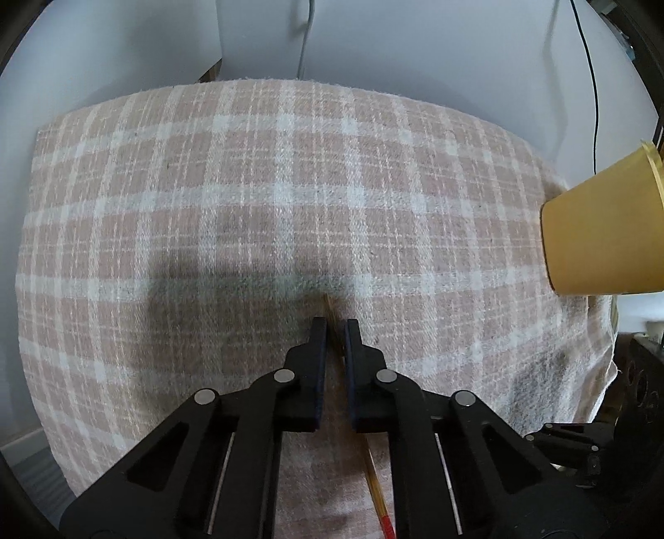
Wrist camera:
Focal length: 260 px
> How far does the camera sit from the surface at <279, 230>? Tell me briefly.
110 mm from the camera.
> What depth does the camera see the surface at <165, 141> at? Tell me briefly.
Depth: 102 mm.
> Which is more close to camera, the surface at <259, 71> or the surface at <440, 72>? Tell me briefly.
Going with the surface at <440, 72>.
> If I'm looking through this camera, how far away is the surface at <541, 153>? Answer in a sentence.
It's roughly 184 mm from the lens.
> Now determine: the surface at <188, 217> or the surface at <439, 116>, which is farther from the camera? Answer in a sentence.
The surface at <439, 116> is the farther one.
> Could you work out the distance between the surface at <259, 71> and the surface at <440, 72>? Tell me briefly.
Estimated: 242 mm.
